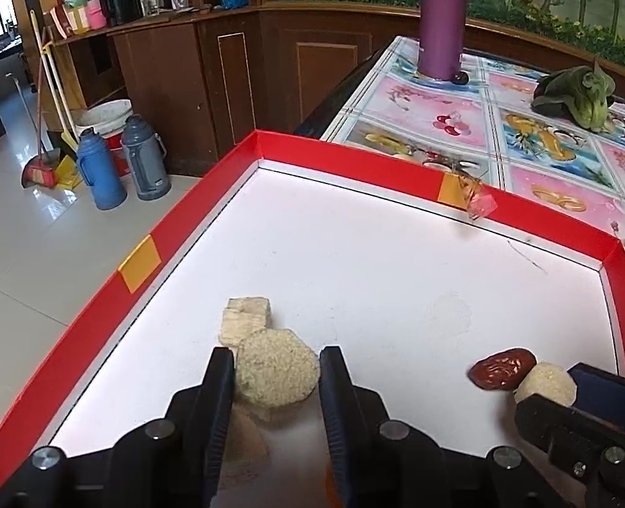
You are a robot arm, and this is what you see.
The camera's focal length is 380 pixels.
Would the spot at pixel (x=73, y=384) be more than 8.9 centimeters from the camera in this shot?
yep
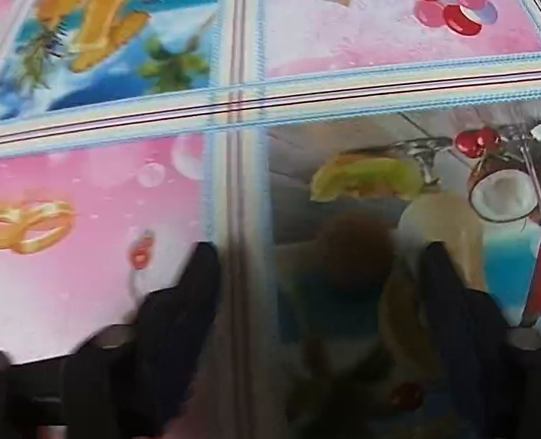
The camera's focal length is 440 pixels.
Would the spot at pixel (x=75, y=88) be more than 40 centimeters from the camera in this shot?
nope
